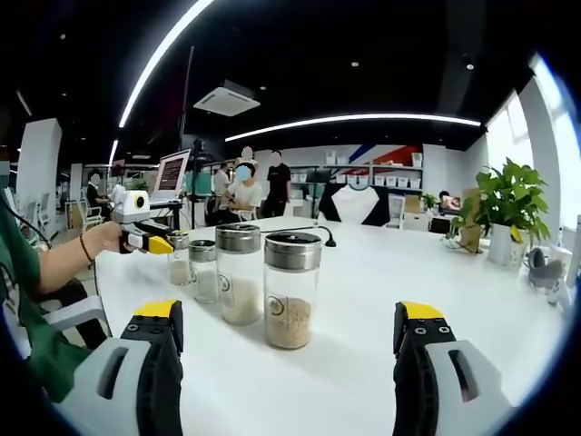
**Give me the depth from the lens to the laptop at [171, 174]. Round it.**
82 cm

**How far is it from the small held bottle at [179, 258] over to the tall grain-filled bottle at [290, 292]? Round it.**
22 cm

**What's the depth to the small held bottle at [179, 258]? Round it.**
28 cm

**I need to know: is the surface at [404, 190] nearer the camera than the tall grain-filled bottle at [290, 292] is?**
No

